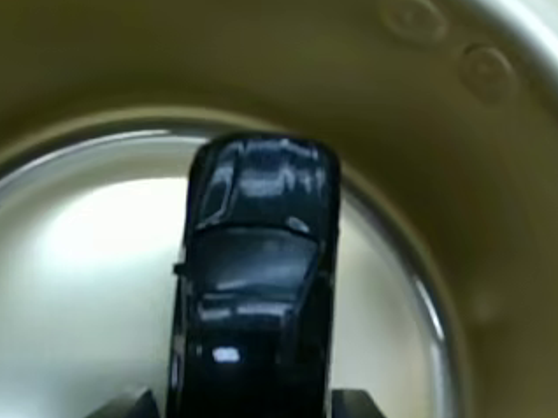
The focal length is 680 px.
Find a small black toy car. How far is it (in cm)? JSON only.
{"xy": [257, 285], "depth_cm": 10.6}
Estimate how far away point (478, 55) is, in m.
0.113
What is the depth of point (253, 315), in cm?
10.5
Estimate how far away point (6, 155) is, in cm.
13.7
